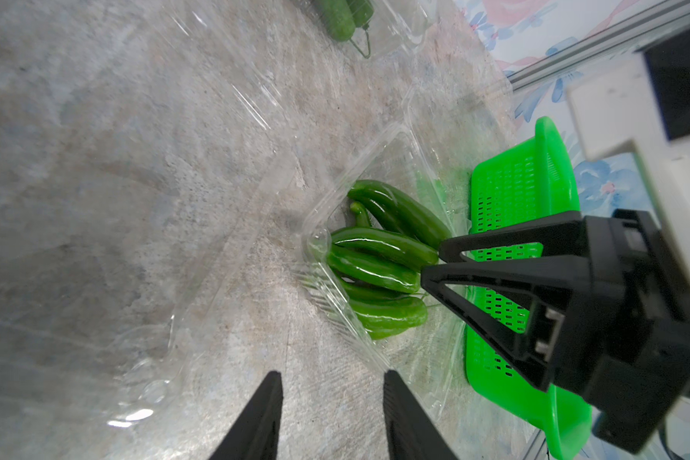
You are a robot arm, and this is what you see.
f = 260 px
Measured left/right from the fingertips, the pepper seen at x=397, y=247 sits 4.6 cm to the right.
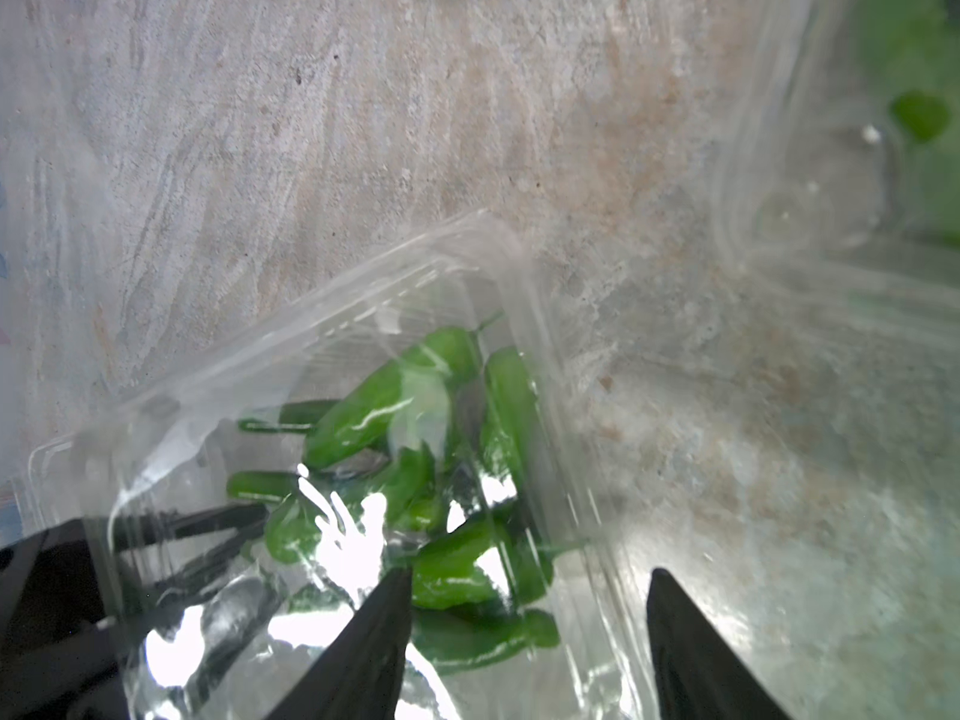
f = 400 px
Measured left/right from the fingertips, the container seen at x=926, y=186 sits 10.1 cm to the right.
